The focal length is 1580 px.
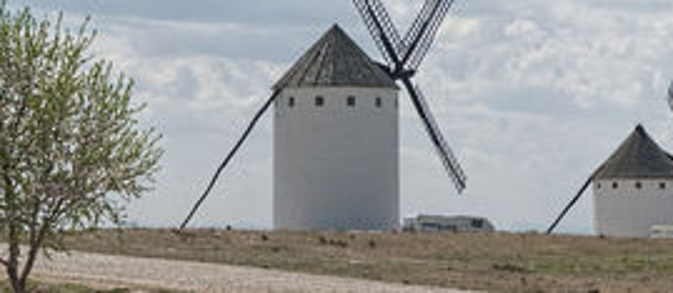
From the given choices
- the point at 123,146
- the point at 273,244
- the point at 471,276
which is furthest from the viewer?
the point at 273,244

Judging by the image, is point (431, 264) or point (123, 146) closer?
point (123, 146)

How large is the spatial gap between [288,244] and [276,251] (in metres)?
5.50

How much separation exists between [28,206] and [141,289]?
1080 centimetres

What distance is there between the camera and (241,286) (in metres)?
44.8

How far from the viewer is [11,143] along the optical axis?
3225 cm

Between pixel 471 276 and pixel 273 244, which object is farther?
pixel 273 244

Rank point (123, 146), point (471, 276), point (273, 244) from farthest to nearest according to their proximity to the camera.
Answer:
point (273, 244) > point (471, 276) > point (123, 146)

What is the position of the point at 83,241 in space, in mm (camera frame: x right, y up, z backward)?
(-10765, -4051, -67045)

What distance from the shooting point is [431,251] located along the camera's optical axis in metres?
67.8

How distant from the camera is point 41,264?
53.2 metres

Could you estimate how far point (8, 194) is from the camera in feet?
106

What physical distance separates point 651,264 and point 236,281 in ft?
67.2

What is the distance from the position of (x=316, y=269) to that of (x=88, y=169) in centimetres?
2261

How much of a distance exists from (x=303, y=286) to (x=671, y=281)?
12816mm

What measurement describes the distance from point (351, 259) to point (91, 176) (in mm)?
28702

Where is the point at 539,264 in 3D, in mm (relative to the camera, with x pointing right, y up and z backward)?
(7774, -4519, -61069)

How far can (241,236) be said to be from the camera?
7291 cm

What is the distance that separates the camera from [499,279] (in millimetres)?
51408

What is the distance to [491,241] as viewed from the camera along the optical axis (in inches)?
2989

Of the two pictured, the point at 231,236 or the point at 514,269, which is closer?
the point at 514,269

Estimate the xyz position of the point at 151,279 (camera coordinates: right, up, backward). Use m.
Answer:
(-5.60, -4.01, -47.63)

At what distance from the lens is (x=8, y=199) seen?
3217cm
